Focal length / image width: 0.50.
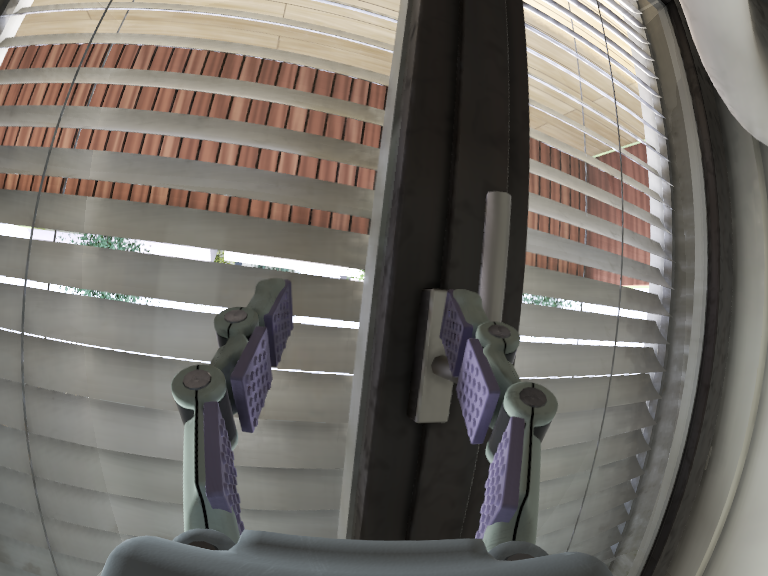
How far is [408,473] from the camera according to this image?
0.287 m

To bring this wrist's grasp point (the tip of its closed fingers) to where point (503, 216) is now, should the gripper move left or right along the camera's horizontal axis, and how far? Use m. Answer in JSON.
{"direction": "right", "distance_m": 0.078}

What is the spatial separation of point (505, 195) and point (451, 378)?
121mm

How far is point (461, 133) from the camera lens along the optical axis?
0.946 ft

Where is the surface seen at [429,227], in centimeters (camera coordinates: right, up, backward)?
(3.5, 4.7, -29.2)

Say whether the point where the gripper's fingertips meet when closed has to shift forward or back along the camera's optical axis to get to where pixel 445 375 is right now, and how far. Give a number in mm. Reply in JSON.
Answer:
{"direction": "forward", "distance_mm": 113}

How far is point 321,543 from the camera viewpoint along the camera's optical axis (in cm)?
4.8

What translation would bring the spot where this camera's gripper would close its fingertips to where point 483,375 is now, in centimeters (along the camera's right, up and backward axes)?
(3.4, -0.9, 3.7)

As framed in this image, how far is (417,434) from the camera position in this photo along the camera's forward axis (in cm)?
28.9

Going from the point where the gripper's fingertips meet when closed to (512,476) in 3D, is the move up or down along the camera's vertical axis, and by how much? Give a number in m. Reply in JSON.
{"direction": "down", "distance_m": 0.024}

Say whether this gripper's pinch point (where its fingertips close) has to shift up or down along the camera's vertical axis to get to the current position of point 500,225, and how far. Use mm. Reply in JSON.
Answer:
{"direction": "up", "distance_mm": 53}

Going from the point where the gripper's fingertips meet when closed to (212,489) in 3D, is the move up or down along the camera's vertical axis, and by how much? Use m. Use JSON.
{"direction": "down", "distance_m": 0.024}

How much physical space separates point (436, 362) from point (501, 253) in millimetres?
92

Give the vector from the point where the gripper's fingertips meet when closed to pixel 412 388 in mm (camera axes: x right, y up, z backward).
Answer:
(27, -60, -141)

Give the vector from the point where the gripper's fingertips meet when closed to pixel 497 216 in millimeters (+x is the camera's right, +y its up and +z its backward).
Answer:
(74, 58, -82)

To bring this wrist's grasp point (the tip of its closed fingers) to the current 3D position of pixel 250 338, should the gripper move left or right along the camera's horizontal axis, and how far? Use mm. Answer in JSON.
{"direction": "left", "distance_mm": 34}

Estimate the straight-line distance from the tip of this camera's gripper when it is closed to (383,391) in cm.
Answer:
15.3

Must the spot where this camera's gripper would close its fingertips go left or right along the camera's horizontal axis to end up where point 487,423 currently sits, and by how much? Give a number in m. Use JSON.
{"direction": "right", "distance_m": 0.036}

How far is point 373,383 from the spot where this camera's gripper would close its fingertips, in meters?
0.162
